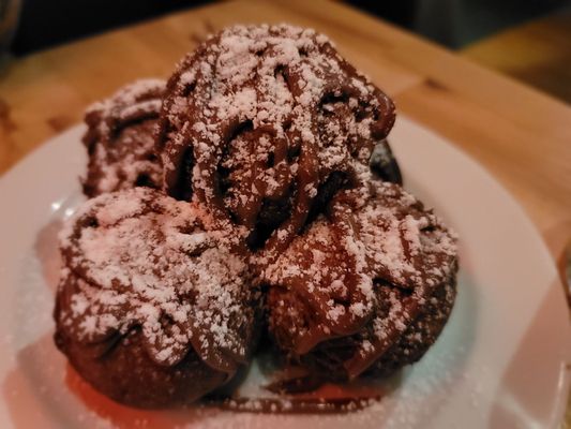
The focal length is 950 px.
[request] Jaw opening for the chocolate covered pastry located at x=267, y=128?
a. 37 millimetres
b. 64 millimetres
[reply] b.
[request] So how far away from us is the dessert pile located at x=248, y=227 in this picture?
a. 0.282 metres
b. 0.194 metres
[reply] a.
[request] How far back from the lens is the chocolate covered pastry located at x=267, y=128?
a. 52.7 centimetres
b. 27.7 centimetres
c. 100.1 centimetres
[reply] b.
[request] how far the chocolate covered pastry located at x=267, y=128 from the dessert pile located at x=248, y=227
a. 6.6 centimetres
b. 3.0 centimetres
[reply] b.
